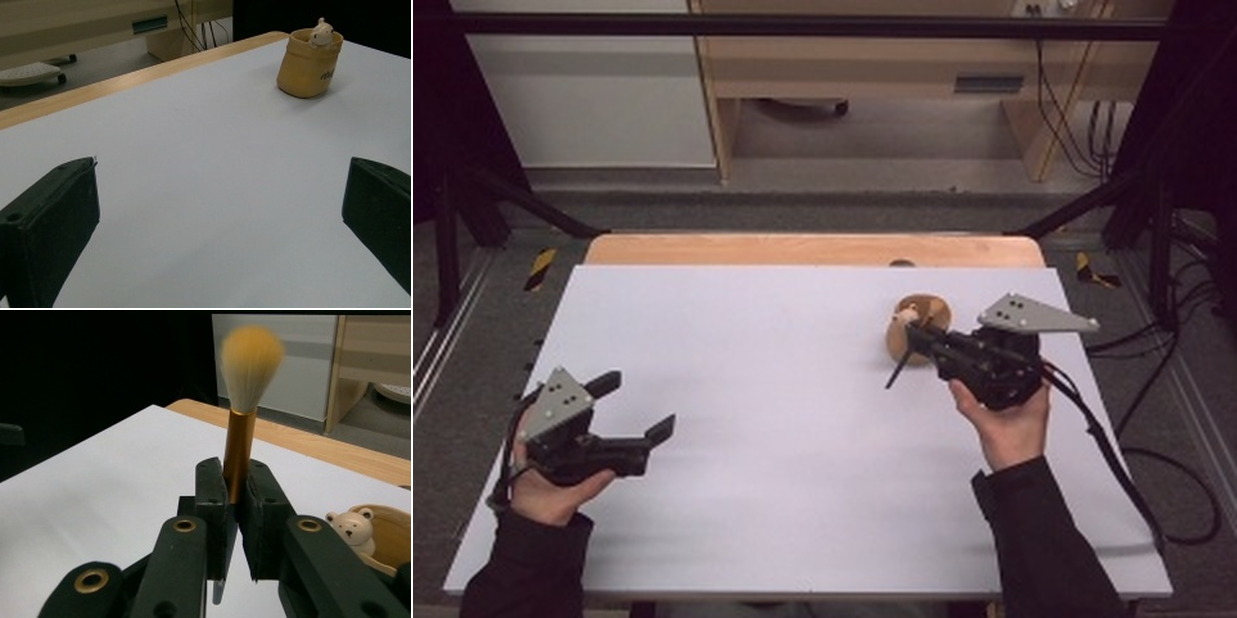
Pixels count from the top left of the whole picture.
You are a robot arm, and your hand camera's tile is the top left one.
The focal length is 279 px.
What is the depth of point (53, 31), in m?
1.238
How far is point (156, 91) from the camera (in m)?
0.428
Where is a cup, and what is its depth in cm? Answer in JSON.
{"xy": [310, 63], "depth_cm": 37.5}
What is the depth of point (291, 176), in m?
0.287
